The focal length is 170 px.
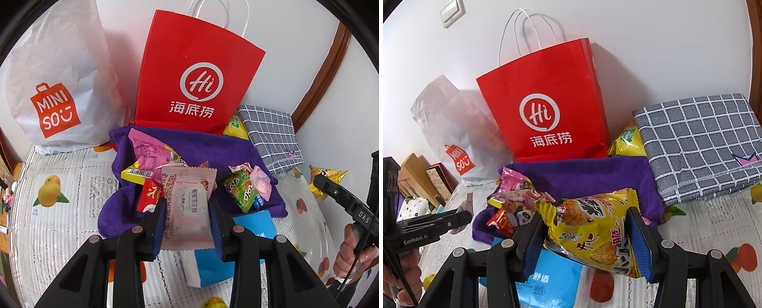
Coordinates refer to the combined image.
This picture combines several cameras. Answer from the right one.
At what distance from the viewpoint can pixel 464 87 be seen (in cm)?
42.5

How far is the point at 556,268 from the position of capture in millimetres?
176

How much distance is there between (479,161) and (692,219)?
1.558ft

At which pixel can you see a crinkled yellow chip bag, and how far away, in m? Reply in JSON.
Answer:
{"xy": [595, 233], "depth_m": 0.091}

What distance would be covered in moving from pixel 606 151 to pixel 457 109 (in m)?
0.360

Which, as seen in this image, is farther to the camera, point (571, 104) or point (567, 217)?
point (571, 104)

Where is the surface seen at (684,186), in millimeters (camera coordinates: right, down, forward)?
(188, 53, 244)

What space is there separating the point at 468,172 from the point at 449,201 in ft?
0.517

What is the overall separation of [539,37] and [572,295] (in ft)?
1.530

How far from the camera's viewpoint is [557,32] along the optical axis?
31.6cm

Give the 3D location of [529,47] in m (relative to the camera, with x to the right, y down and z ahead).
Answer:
(-0.106, -0.251, 0.343)

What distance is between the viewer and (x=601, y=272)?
0.673 ft

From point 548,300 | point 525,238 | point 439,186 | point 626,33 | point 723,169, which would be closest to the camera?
point 525,238

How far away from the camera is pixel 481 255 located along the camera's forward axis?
68 mm

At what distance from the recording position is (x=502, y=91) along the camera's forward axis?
12.16 inches

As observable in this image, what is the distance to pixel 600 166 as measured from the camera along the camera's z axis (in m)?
0.355

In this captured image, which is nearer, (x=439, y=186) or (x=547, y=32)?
(x=547, y=32)

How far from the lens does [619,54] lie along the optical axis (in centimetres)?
32.9
